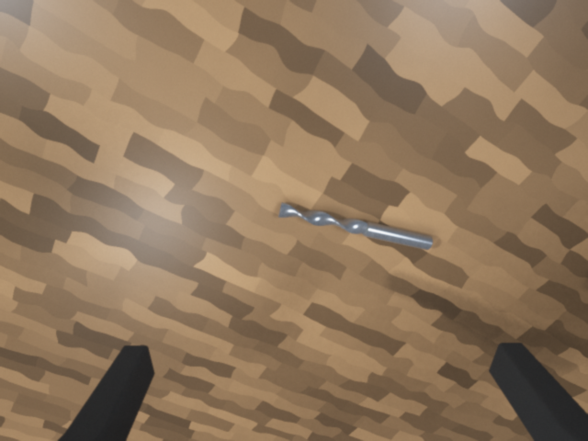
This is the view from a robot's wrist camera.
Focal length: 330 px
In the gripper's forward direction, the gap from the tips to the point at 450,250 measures 9.4 centimetres.
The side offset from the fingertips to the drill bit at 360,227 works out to 2.8 centimetres to the right.
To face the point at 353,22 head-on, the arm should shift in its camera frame up.
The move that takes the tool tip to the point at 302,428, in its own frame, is 0.0 centimetres to the left, 18.1 centimetres down and 9.4 centimetres forward.
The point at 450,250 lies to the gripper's right.
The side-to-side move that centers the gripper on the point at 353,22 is 1.8 centimetres to the right.
